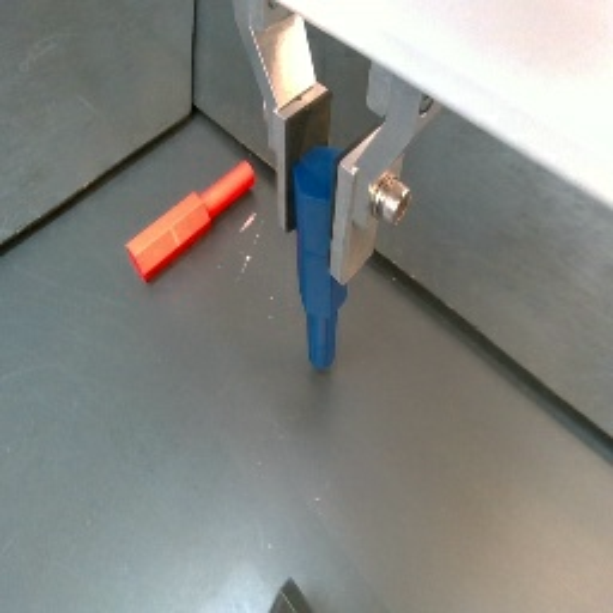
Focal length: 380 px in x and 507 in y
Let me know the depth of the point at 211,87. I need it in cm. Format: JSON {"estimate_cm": 33.4}
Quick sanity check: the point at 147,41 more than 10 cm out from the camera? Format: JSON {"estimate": true}
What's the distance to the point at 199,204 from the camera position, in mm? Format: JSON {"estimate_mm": 263}
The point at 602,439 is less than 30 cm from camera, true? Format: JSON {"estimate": true}
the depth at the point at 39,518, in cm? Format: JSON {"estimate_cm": 18.6}
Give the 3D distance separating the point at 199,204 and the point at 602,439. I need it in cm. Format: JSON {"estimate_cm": 26.0}
